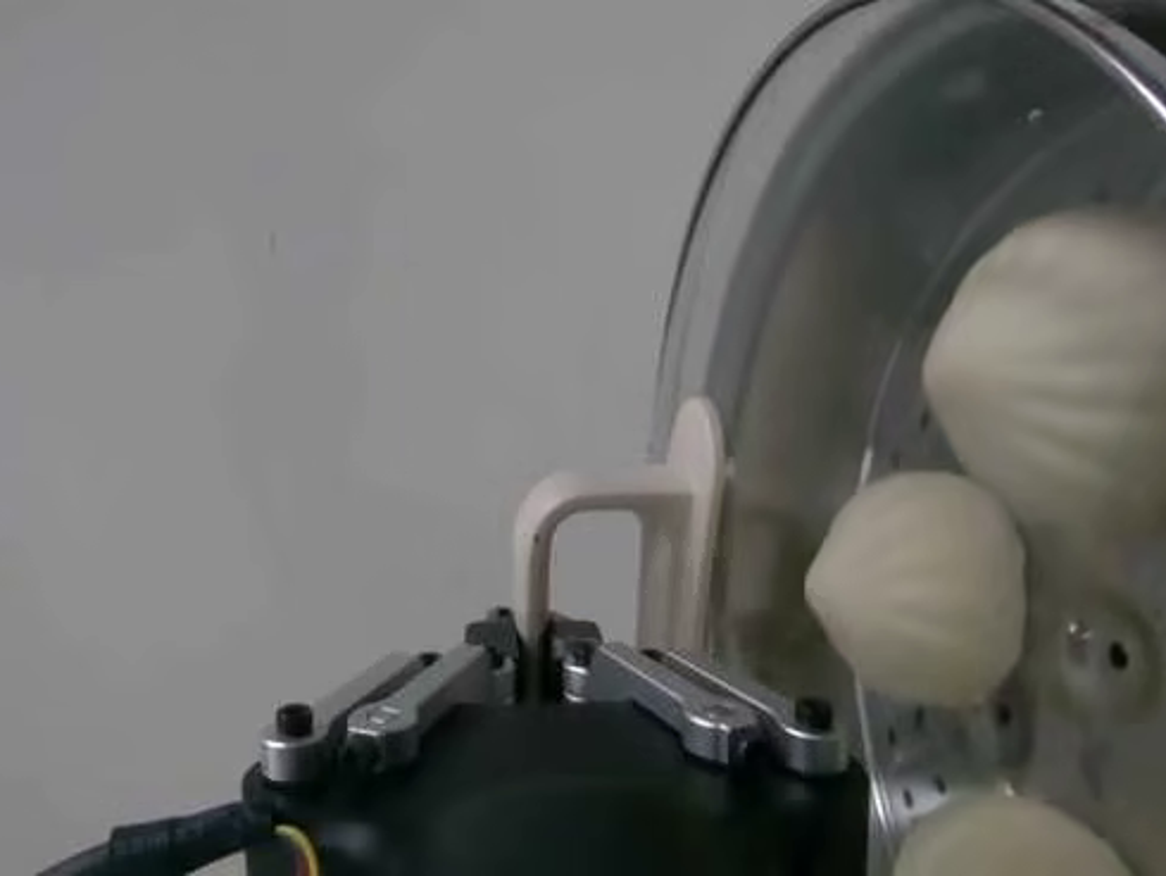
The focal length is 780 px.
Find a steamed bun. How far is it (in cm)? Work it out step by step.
Pixel: (917, 572)
Opposite edges: (904, 699), (929, 471)
Apparent size = sqrt((929 - 904)^2 + (699 - 471)^2) = 229 px
Real size: about 7.4 cm
Distance = focal length * real size / apparent size = 780 * 7.4 / 229 = 25.2 cm
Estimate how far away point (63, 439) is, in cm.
53.7
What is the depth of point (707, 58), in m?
0.502
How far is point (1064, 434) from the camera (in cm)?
18.6
